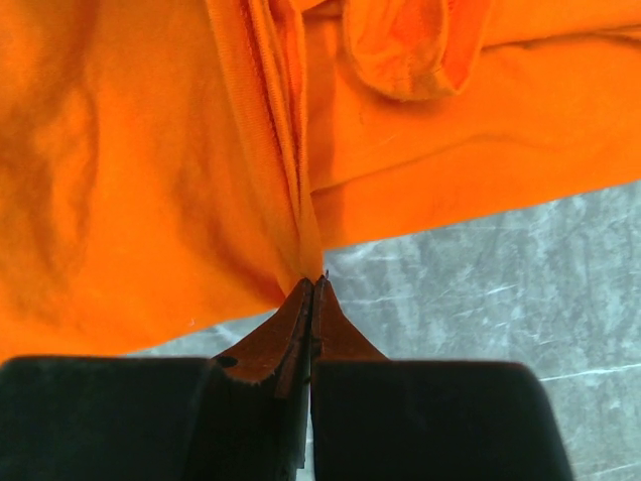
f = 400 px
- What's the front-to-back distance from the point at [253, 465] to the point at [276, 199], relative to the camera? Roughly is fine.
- Relative to the point at [253, 465], the point at [276, 199] is further back by 9 centimetres.
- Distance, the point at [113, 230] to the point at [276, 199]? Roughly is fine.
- distance from the point at [113, 230] to the point at [276, 199] is roughly 7 centimetres
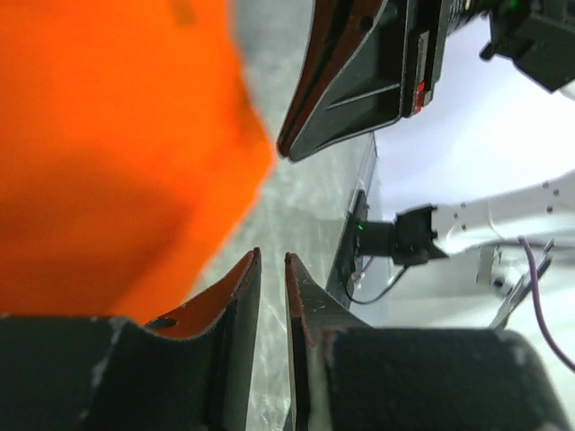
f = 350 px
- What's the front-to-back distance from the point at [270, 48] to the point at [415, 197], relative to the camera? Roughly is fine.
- Relative to the point at [270, 48], the point at [415, 197] is further back by 57 centimetres.
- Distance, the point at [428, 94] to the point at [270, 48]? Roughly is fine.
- distance from the point at [428, 94] to the point at [270, 48] is roughly 16 centimetres
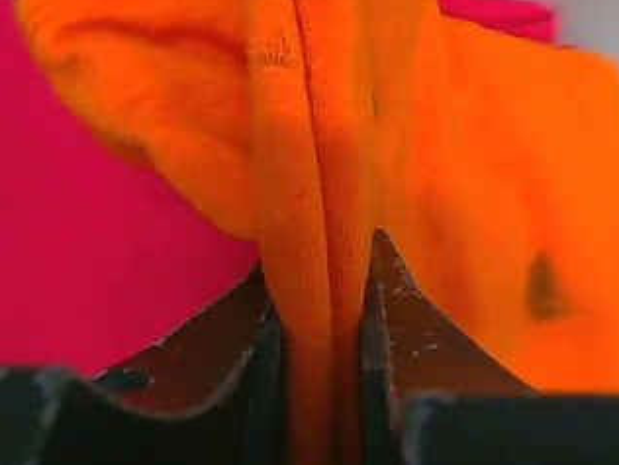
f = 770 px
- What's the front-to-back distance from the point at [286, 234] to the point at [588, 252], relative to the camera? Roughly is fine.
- Relative to the point at [286, 234], the point at [588, 252] is further back by 14 centimetres.
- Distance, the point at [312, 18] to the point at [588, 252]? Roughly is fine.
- distance from the point at [312, 18] to the point at [588, 252] is roughly 16 centimetres
